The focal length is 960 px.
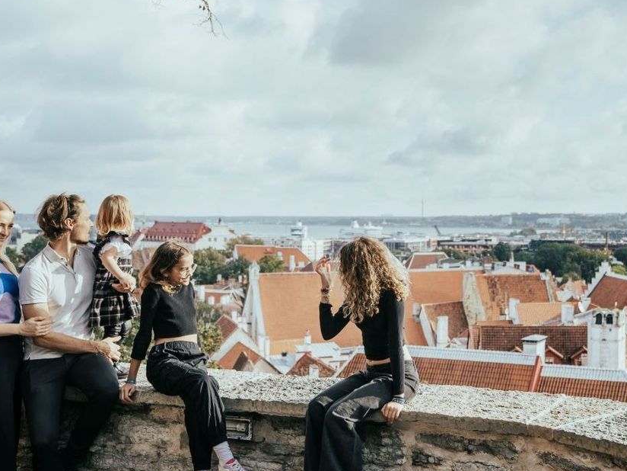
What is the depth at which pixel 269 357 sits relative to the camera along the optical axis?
92.8 ft

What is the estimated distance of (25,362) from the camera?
11.2 feet

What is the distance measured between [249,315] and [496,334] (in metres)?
15.5

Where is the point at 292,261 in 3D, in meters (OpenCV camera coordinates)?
(-1.40, 1.78, 67.84)

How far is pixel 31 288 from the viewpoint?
332 centimetres

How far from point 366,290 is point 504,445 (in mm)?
691

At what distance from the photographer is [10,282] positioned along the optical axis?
3.41 m

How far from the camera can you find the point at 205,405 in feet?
10.6

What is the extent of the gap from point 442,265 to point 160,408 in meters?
56.5

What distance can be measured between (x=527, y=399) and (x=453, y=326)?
32.8 m

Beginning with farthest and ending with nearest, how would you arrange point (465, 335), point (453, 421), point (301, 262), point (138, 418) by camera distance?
1. point (301, 262)
2. point (465, 335)
3. point (138, 418)
4. point (453, 421)

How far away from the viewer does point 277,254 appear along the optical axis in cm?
7647

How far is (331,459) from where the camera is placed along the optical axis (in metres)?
2.98

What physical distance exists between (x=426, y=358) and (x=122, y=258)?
12167 mm

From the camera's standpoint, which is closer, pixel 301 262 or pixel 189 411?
pixel 189 411

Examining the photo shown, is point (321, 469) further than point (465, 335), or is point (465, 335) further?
point (465, 335)

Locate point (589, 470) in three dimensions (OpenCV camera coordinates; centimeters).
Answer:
(79, 68, 270)

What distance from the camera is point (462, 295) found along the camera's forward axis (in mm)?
41390

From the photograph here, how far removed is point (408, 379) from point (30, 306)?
49.7 inches

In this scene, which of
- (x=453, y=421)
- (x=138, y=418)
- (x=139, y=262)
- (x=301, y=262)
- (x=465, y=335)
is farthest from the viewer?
(x=301, y=262)

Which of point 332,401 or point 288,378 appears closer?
point 332,401

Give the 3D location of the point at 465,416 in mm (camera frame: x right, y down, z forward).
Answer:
(459, 549, 2895)

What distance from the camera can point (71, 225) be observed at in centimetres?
348
